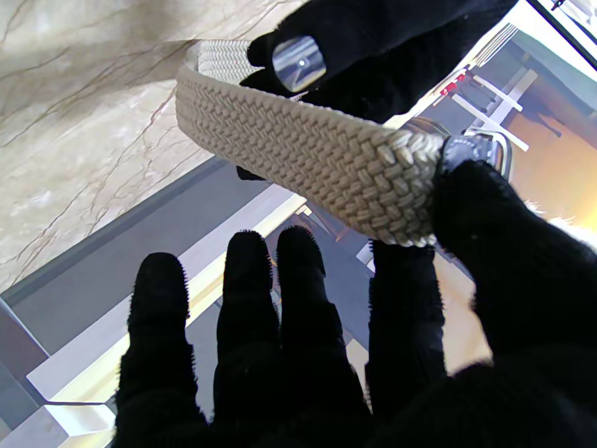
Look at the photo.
Q1. distance camera the belt at (300, 146)
(A) 20 centimeters
(B) 11 centimeters
A1. (B)

Q2. Looking at this photo, what's the depth of pixel (339, 96)?
(A) 26 centimeters
(B) 64 centimeters
(C) 16 centimeters
(D) 41 centimeters
A2. (C)

Q3. Is pixel (161, 214) in front of pixel (495, 196), as seen from the camera?
(A) No
(B) Yes
A3. (A)

Q4. Estimate the distance that separates pixel (495, 196) and the belt at (300, 146).
(A) 3 centimeters
(B) 6 centimeters
(C) 10 centimeters
A4. (B)

